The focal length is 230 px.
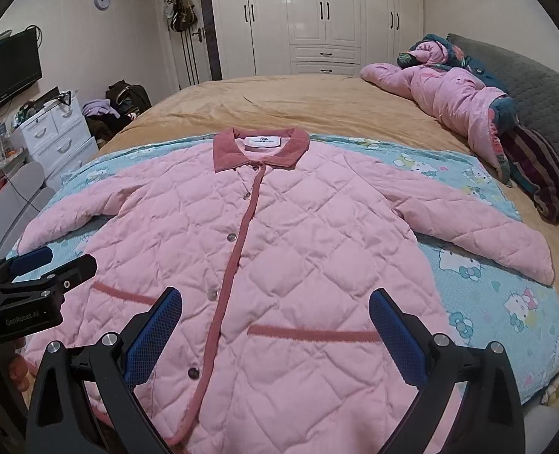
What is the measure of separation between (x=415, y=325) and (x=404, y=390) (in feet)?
0.51

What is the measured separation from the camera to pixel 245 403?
6.63 inches

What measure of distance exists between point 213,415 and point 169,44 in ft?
12.36

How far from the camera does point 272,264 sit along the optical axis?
0.964 ft

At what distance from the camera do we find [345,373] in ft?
0.61

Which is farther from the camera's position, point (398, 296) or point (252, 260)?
point (252, 260)

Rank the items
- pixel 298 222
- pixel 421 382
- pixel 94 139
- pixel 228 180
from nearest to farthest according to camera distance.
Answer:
pixel 421 382, pixel 298 222, pixel 228 180, pixel 94 139

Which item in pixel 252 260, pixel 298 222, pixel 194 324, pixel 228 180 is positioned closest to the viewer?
pixel 194 324

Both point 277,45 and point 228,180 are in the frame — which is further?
point 277,45

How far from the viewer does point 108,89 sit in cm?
154.9

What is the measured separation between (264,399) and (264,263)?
6.70 inches

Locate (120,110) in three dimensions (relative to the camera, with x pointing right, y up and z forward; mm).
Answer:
(-1445, 1064, 1546)

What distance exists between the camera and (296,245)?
31.5 cm

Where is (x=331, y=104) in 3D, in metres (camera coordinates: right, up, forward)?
(0.221, 0.518, 0.868)

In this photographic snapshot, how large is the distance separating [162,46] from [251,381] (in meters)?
3.78

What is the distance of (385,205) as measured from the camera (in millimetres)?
352

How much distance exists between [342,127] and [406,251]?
19.90 inches

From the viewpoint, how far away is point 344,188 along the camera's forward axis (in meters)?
0.40

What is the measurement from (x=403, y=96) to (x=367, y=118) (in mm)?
642

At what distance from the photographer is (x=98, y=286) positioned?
0.840 ft

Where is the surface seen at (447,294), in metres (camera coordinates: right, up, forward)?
(0.245, -0.097, 0.260)

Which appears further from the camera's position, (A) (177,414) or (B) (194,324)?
(B) (194,324)

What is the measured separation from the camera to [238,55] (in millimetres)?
2045
